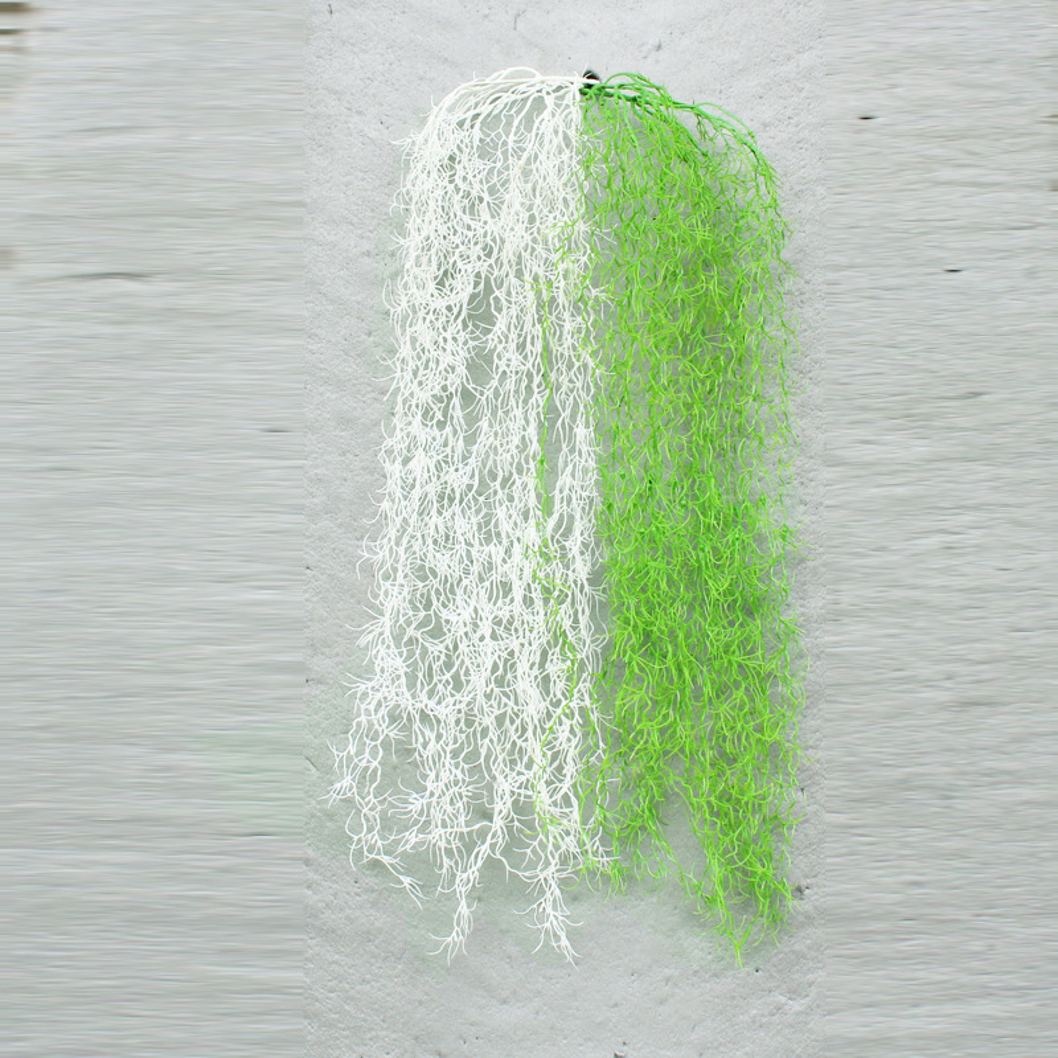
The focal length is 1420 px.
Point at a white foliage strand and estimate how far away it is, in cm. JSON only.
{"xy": [484, 513], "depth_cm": 140.0}
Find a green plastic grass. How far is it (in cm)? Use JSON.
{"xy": [691, 504], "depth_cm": 138.6}
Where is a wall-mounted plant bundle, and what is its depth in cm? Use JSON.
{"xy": [583, 507], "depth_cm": 140.5}
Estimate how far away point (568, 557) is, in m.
1.396
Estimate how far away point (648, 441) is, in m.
1.384
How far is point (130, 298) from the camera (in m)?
1.323
